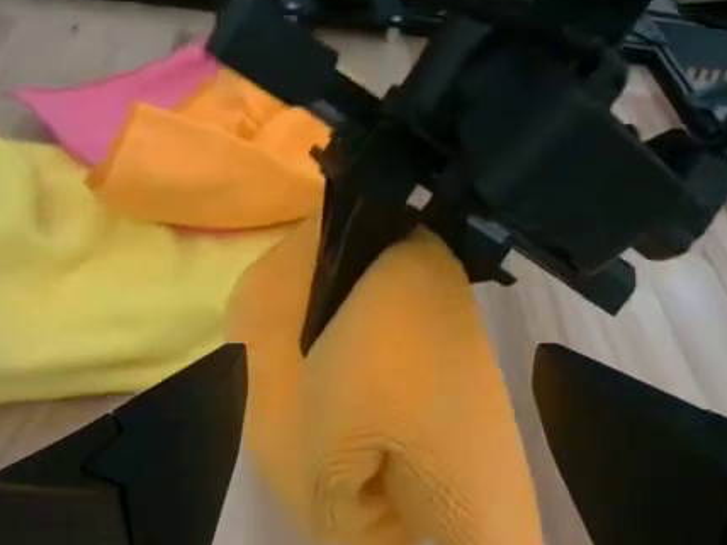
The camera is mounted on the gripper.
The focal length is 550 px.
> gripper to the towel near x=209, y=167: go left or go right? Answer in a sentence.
With the gripper as reference, the towel near x=209, y=167 sits to the left.
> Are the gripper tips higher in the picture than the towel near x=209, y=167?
No.
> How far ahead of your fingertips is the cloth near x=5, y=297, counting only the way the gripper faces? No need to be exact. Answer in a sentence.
The forward distance from the fingertips along the approach axis to the cloth near x=5, y=297 is 18 centimetres.
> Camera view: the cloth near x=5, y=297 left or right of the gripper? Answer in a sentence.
With respect to the fingers, the cloth near x=5, y=297 is located on the left.
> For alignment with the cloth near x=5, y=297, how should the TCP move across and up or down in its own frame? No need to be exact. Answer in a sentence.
The alignment correction needed for the cloth near x=5, y=297 in the gripper's frame is 20 centimetres left and 6 centimetres down.
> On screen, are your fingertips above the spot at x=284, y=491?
Yes.
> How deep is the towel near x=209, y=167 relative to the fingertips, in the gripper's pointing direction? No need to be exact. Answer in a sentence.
Ignoring sideways offset, the towel near x=209, y=167 is ahead of the fingertips along the tool axis by 25 centimetres.
